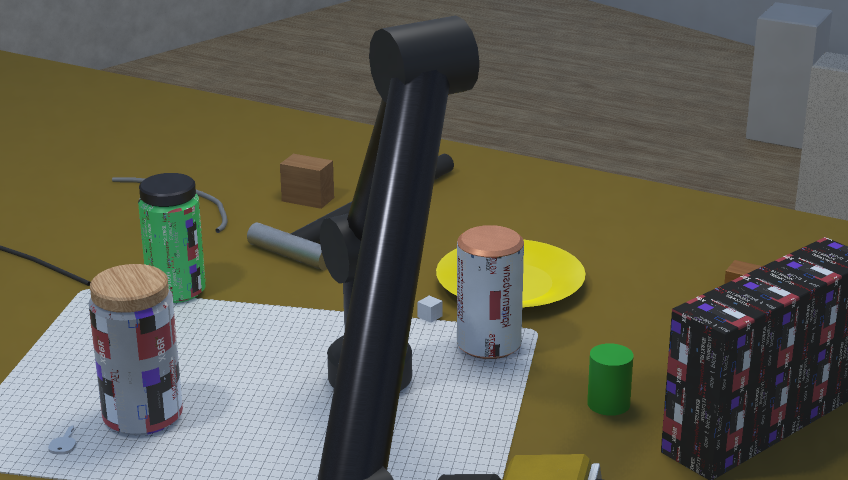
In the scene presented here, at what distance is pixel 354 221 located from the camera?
1347 millimetres

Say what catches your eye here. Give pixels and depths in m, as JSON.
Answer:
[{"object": "jar", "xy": [135, 349], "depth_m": 1.326}, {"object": "can", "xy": [489, 291], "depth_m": 1.453}]

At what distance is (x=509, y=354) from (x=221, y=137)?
2.287ft

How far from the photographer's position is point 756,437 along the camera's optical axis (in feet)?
4.363

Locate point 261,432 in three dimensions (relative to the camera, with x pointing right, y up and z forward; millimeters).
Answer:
(-151, -179, 1375)

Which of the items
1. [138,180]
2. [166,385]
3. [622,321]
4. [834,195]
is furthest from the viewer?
[834,195]

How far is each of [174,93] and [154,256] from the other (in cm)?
65.8

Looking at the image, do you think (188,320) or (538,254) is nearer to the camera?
(188,320)

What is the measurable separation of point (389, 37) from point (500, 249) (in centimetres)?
33.0

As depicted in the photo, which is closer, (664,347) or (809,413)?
(809,413)

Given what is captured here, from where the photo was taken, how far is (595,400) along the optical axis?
4.597 feet

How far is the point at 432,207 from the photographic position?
1821mm

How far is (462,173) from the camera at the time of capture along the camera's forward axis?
1914 mm

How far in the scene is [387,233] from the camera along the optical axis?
3.649ft

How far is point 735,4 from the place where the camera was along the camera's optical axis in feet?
16.602

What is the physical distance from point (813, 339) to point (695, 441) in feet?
0.479

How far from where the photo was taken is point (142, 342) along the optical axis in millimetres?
1325

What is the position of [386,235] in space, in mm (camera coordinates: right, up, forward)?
(-28, 3, 1111)
